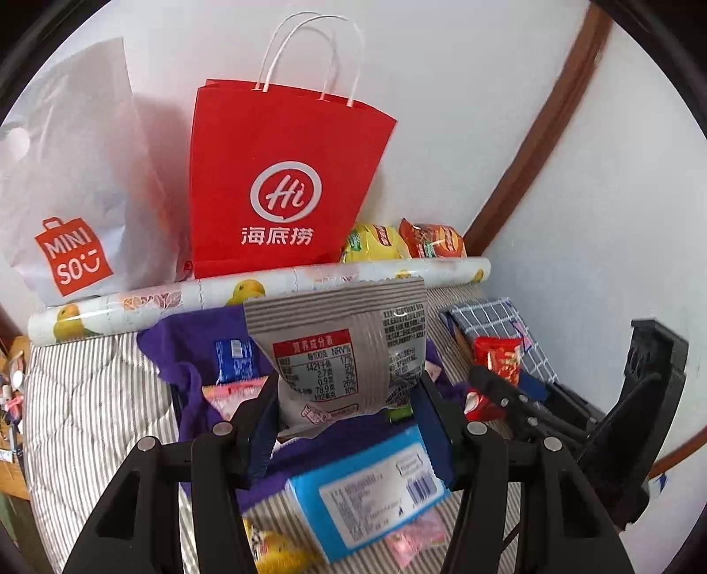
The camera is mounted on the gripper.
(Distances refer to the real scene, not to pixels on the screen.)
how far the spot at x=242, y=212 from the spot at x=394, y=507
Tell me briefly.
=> Best guess: 34.9 cm.
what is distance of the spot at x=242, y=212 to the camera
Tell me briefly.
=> Maybe 28.8 cm.
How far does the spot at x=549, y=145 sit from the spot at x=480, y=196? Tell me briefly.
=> Best guess: 25.6 cm.
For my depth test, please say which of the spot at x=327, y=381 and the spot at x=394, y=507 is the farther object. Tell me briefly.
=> The spot at x=394, y=507, I'd say.
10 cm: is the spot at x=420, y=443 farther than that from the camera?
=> Yes
